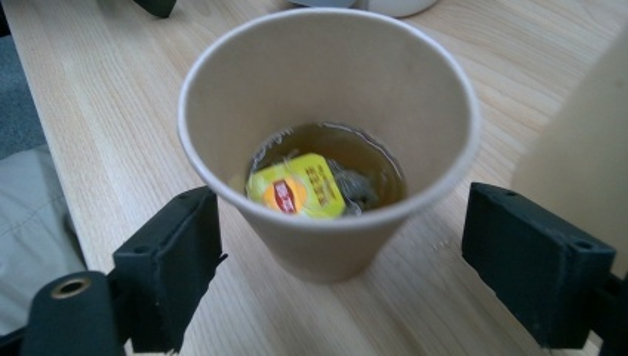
Q: is the spot at (101, 34) more distant from the lens than the spot at (184, 135)
Write 1 for yes and 0 for no.
A: 1
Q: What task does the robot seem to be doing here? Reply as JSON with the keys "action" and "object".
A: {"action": "grasp", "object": "paper cup"}
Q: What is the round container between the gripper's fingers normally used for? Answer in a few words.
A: Holding drinks
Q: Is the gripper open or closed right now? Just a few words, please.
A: Open, fingers spread apart
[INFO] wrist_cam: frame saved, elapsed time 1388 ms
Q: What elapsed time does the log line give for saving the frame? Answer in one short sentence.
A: The log line gives an elapsed time of 1388 ms.
Q: what depth is the round paper cup near (326, 149) at
Use inches. A rough figure will do. Number only.
A: 5
Q: Which one is more distant from the lens: the spot at (259, 166) or the spot at (427, 67)?
A: spot at (259, 166)
Q: Which is further off, the spot at (116, 40) or the spot at (252, 80)?
A: spot at (116, 40)
